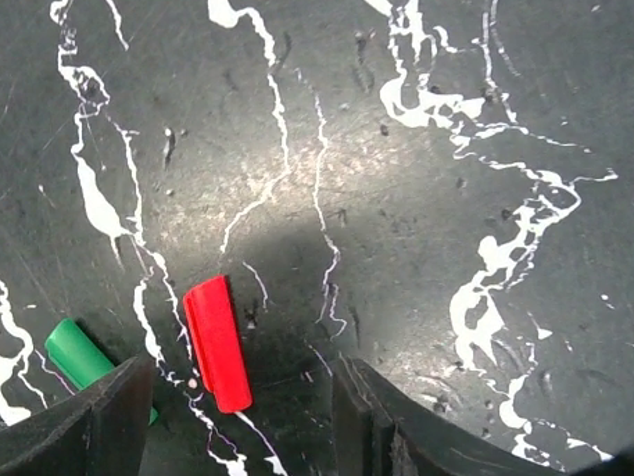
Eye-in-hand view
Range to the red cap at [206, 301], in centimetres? 16.4 centimetres
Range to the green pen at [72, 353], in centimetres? 16.6 centimetres
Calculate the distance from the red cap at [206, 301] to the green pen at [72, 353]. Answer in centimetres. 4.4 centimetres
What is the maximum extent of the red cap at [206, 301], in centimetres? 4.1 centimetres
